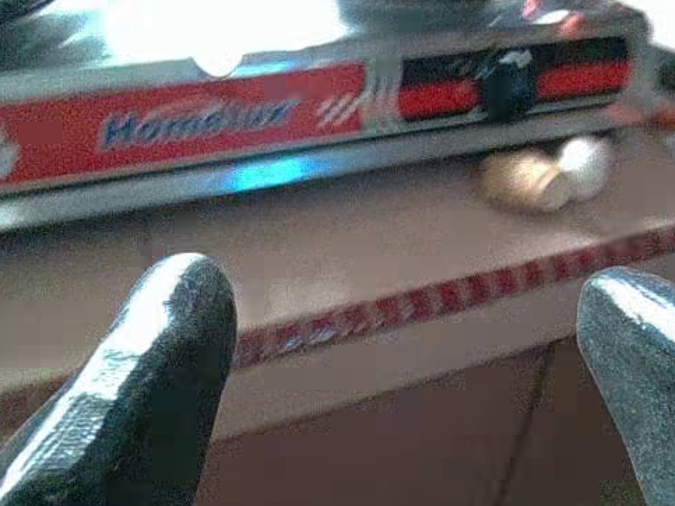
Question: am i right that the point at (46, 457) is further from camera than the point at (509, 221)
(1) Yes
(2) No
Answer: 2

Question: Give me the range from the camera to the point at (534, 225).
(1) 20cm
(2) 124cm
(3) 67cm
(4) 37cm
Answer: 4

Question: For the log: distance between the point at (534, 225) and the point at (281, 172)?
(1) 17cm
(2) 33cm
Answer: 1

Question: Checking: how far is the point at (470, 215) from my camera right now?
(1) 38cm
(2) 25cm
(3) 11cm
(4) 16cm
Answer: 1

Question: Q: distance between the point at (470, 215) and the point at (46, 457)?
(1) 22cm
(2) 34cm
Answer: 2

